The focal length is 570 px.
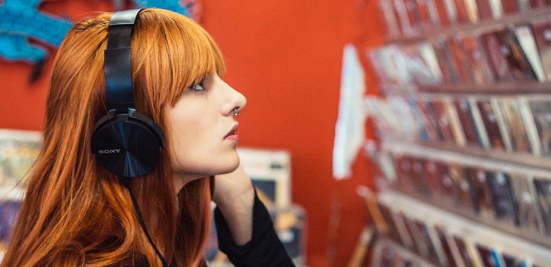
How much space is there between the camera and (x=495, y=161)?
1901mm

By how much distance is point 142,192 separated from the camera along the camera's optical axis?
1.04 meters

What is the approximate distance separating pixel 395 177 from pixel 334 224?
1.57 feet

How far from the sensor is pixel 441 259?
2.11m

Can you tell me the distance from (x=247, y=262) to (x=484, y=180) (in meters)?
0.95

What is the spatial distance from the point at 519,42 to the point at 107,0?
5.94 feet

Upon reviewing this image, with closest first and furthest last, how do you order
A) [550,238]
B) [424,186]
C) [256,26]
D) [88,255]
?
[88,255], [550,238], [424,186], [256,26]

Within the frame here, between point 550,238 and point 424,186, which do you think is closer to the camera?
point 550,238

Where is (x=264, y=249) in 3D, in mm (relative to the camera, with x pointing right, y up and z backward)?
(-24, -254, -1250)

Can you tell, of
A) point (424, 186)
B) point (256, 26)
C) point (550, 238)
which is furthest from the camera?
point (256, 26)

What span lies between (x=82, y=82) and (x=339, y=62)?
2009 millimetres

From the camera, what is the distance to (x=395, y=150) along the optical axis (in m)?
2.52

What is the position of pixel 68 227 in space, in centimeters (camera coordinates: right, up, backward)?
(-35, -16, -96)

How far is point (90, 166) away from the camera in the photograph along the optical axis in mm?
998

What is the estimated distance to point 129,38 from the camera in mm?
948

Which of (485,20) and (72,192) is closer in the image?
(72,192)

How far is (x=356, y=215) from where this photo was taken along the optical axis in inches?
117

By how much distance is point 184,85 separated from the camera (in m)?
1.01

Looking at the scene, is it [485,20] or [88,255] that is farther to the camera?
[485,20]

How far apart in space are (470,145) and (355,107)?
3.20ft

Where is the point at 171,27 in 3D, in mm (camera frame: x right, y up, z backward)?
(-188, 190, -1020)

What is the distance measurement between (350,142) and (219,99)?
1930 mm

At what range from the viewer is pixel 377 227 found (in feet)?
9.12
